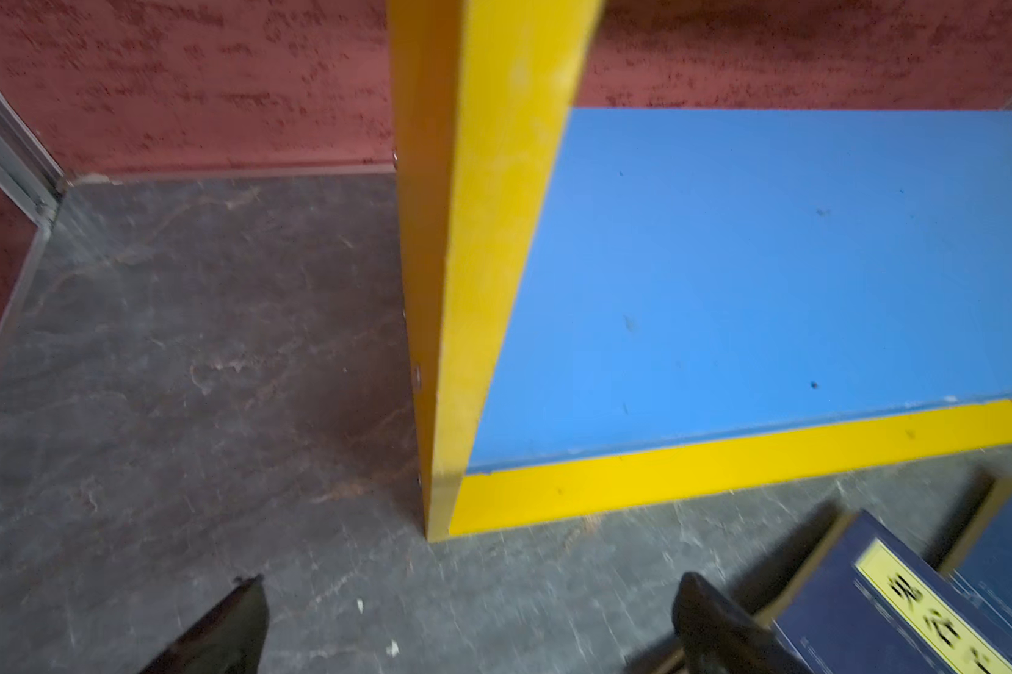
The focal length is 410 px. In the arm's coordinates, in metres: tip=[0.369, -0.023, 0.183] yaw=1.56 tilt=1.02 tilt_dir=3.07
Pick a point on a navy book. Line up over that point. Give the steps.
Navy book: at (880, 629)
Where the gripper would land: (441, 624)
Offset right in the image ≈ 0.263 m
Offset up in the image ≈ -0.006 m
Image right, in the arm's axes = (cos(yaw), sin(yaw)) = (cos(1.56), sin(1.56)) = (0.011, 1.000)
Image up, in the arm's axes = (-sin(yaw), cos(yaw)) = (-1.000, 0.011)
Move = offset right * image right + offset up * image up = 0.263 * (0.011, 1.000) + (-0.006) * (-1.000, 0.011) = (0.009, 0.263) m
Goal = tip + move = (0.369, -0.023) + (0.009, 0.263) = (0.378, 0.240) m
Distance to move = sqrt(0.009^2 + 0.263^2) = 0.263 m
Lined up already (within 0.02 m)? 0.263 >= 0.02, so no
